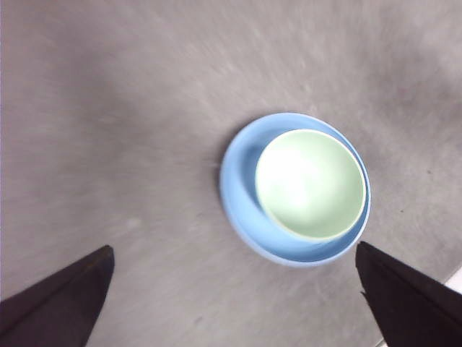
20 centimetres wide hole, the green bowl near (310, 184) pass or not yes
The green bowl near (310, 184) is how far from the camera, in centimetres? 44.6
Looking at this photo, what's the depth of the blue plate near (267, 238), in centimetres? 41.2
